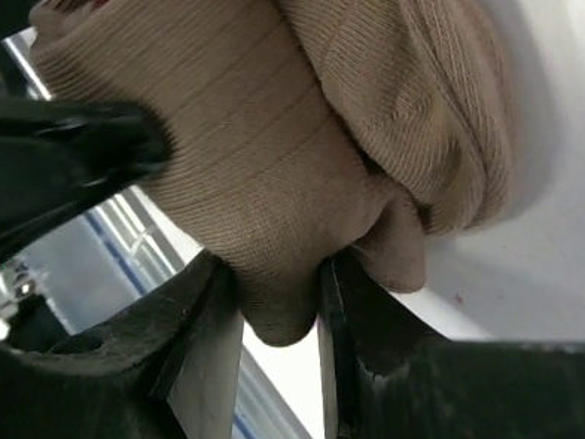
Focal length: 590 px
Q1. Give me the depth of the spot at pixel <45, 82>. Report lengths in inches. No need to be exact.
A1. 4 in

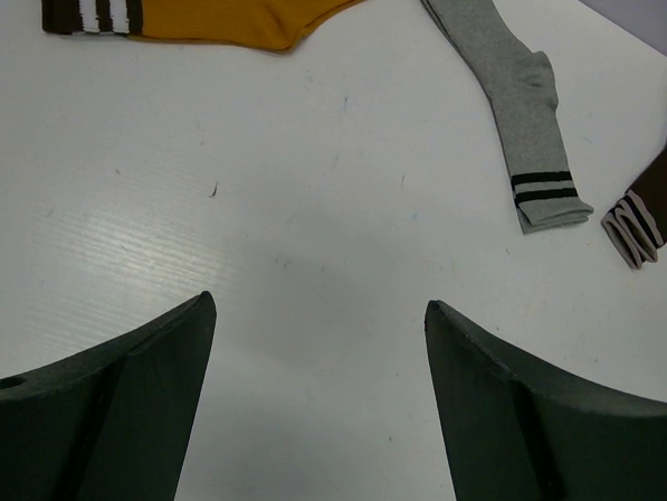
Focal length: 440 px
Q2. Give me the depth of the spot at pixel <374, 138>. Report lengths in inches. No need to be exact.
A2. 16 in

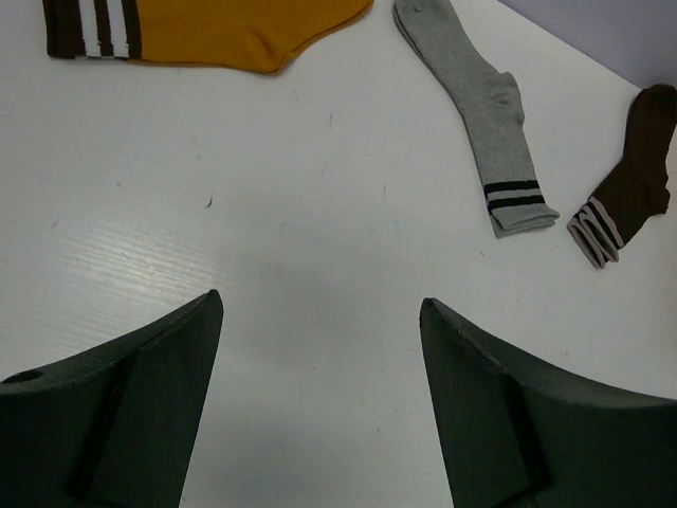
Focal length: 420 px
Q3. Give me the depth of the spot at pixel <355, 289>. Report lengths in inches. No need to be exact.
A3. 15 in

